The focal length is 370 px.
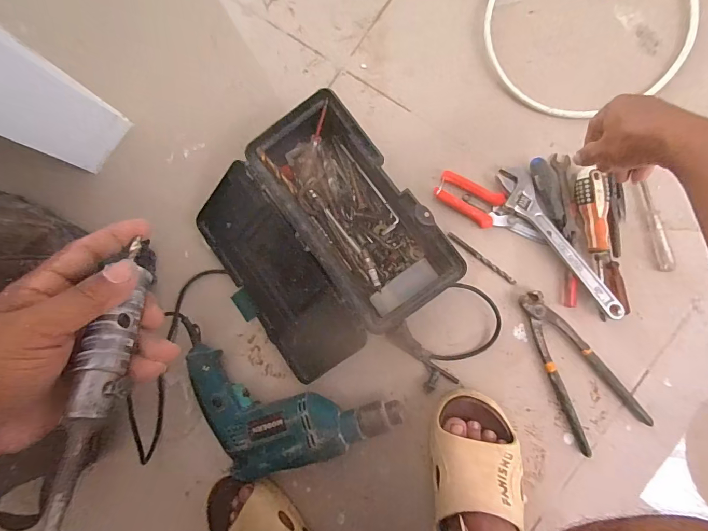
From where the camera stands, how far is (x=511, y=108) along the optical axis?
0.548 meters

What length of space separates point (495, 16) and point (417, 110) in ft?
0.589

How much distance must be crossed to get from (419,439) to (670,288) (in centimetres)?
39.4

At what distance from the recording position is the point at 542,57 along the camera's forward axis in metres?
0.553

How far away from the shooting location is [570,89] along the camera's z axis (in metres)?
0.539

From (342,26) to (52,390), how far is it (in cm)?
61.2

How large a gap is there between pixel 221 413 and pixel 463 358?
34.9 cm

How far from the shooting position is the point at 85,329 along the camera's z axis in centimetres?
22.6

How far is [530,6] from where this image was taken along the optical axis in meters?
0.557

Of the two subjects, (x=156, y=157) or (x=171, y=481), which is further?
(x=156, y=157)

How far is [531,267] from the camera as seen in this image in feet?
1.690

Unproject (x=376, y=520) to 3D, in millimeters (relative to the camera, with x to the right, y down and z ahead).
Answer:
(31, 356, 521)

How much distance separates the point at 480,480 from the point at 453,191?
0.378 m

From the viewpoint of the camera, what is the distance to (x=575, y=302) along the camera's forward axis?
50.2cm

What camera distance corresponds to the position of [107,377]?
21.8 cm

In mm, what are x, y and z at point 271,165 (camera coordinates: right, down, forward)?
(-114, -137, 510)

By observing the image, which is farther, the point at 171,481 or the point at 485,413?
the point at 171,481

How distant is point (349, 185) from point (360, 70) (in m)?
0.192

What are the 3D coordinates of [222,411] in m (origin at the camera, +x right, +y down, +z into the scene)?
(-0.183, 0.204, 0.521)

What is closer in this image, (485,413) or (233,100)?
(485,413)

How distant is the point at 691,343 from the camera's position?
0.478 metres
